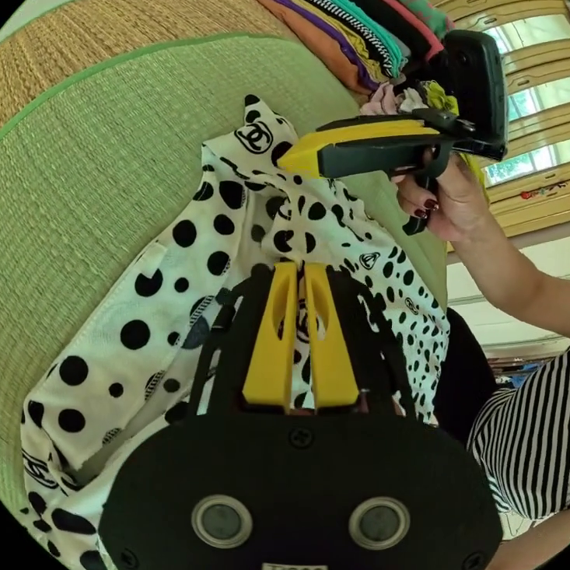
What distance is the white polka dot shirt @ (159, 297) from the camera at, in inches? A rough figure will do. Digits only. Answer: 5
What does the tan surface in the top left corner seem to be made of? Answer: Woven straw or similar fibre
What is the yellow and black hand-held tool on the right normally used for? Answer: Gripping and picking things up
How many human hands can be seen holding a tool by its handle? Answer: One
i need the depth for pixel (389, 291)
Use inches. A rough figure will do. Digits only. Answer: 12
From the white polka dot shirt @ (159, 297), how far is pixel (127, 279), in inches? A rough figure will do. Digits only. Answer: 1
